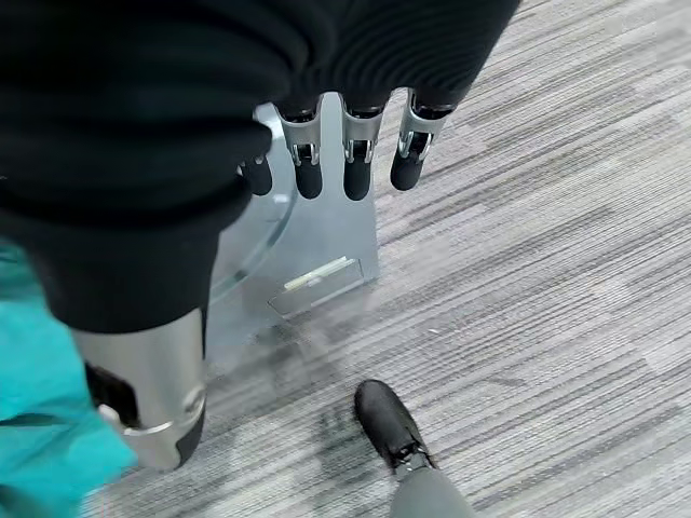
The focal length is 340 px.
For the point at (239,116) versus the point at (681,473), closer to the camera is the point at (239,116).
